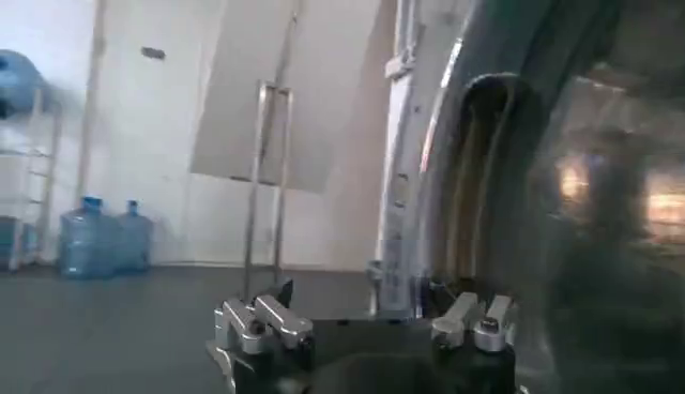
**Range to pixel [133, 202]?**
228.7 cm

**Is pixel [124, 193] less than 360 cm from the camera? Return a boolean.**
True

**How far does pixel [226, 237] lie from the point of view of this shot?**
255.4 cm

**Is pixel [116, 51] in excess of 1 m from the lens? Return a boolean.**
True

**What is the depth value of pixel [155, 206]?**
240.1 cm

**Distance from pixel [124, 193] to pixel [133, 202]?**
11.7 cm

